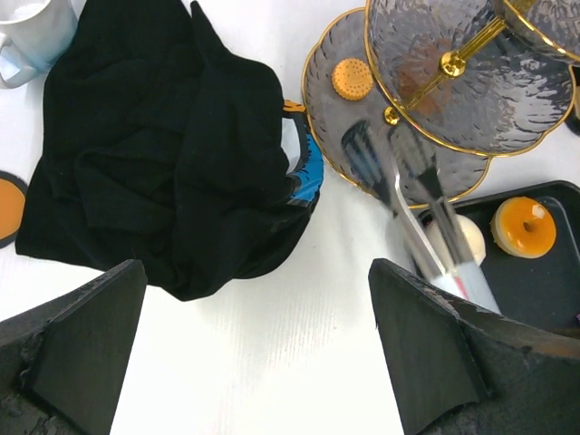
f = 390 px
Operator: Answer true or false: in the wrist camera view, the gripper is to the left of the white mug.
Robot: False
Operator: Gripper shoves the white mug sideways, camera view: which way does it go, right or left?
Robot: Left
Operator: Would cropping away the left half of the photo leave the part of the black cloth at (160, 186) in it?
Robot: No
